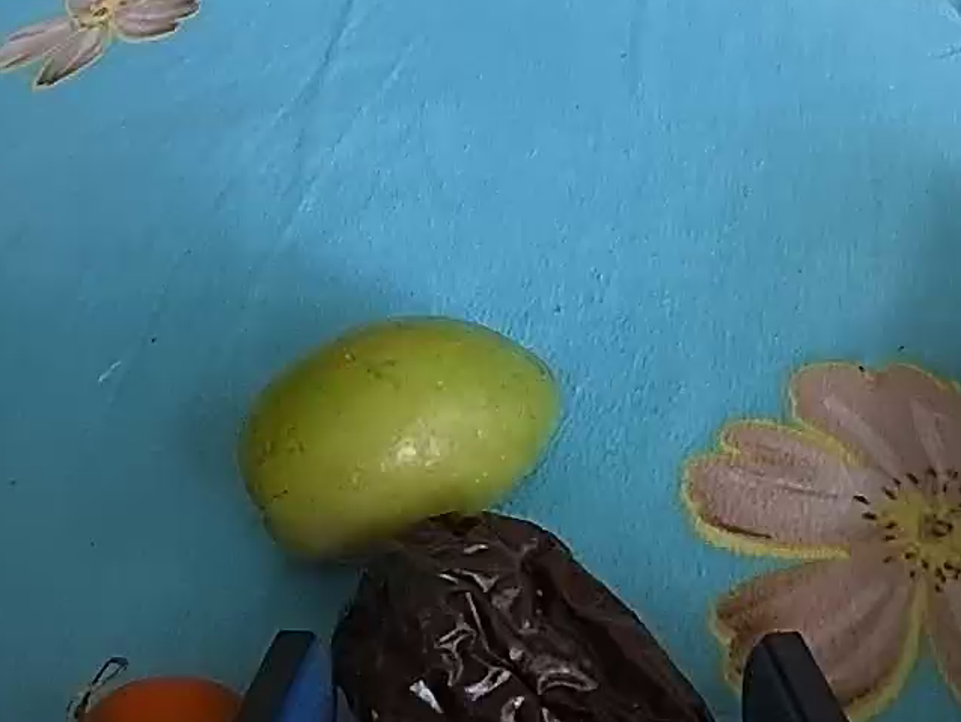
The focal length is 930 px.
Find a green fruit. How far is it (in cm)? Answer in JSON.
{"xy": [398, 424], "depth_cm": 13.3}
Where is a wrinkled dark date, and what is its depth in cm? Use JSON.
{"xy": [490, 662], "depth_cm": 11.4}
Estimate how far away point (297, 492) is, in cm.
13.2
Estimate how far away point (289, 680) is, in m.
0.103
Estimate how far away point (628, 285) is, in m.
0.180
